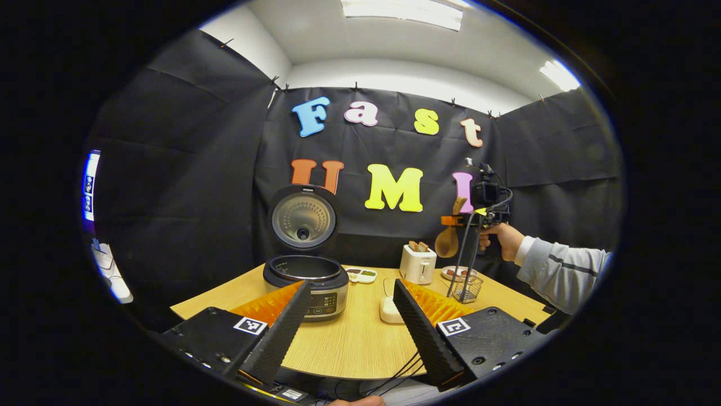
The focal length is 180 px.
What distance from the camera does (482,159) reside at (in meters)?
0.92

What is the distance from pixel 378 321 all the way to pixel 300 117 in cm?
125.5

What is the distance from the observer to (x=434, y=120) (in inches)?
39.44

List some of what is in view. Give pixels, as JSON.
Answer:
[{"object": "wire chopstick holder", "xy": [469, 286]}, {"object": "rice cooker", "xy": [307, 276]}, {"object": "counter", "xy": [349, 344]}]

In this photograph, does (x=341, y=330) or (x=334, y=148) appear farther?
(x=334, y=148)

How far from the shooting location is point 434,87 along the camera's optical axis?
3.381ft

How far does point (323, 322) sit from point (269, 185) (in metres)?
0.87

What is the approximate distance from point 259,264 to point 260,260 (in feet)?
0.13

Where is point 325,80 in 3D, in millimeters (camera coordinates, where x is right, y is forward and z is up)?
(-270, 1068, 1102)

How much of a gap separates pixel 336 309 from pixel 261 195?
865 millimetres

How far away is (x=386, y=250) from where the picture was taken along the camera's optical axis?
0.98 m

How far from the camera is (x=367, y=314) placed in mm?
422

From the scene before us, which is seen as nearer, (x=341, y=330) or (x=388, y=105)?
(x=341, y=330)

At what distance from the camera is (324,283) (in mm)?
366

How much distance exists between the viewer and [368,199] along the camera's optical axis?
1.00 metres

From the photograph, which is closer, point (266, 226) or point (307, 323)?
point (307, 323)

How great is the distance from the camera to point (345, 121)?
3.312ft

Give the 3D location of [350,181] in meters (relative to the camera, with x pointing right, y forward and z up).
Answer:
(-0.054, 0.995, 0.151)
